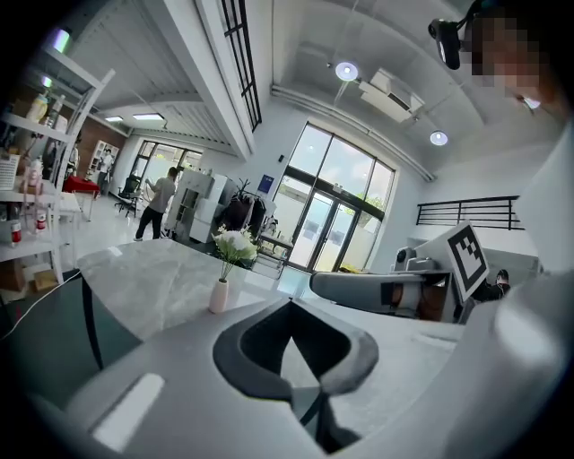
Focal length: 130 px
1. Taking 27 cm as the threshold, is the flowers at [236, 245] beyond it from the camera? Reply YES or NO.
YES.
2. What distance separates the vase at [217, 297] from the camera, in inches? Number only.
15.2
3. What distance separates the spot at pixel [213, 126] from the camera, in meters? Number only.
2.467
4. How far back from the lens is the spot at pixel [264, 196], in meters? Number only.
3.458
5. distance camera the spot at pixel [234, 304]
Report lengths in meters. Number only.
0.491
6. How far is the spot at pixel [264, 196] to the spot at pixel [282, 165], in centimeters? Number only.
101.1
